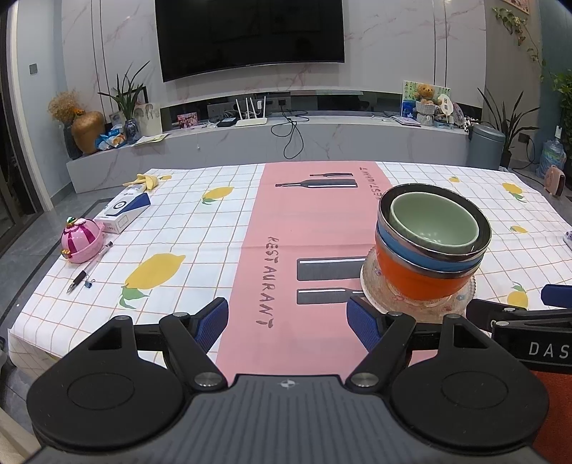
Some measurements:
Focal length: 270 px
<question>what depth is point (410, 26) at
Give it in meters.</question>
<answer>It's roughly 1.203 m from the lens.</answer>
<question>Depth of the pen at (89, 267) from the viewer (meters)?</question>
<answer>Approximately 0.364 m.</answer>
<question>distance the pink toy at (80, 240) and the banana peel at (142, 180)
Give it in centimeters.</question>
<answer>The distance is about 28.9 cm.</answer>
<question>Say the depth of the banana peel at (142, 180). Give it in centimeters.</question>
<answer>60.5 cm, roughly.</answer>
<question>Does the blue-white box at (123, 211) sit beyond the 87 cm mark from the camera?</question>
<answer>no</answer>
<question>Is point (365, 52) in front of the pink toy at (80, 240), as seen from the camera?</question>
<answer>no</answer>
